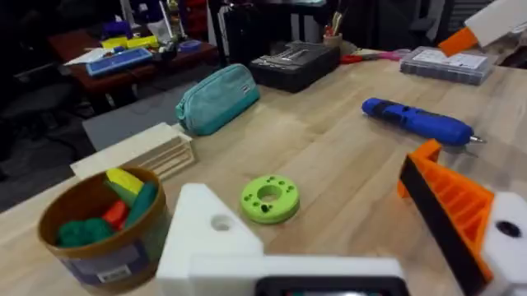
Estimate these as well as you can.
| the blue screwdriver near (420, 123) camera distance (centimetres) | 53.8 |
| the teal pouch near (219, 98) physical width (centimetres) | 10.8 |
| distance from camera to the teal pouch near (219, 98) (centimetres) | 66.7 |
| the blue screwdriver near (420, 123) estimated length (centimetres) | 20.5 |
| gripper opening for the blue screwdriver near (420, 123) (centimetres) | 4.6 |
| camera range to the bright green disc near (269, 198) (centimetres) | 46.4 |
